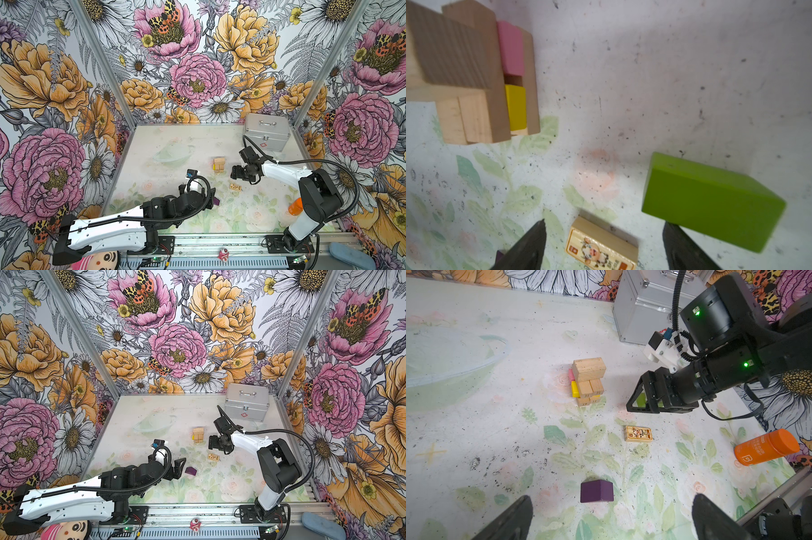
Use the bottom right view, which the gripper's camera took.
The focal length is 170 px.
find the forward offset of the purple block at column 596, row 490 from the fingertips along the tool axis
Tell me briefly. Still 0.12 metres.
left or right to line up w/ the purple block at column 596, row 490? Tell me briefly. The answer is left.
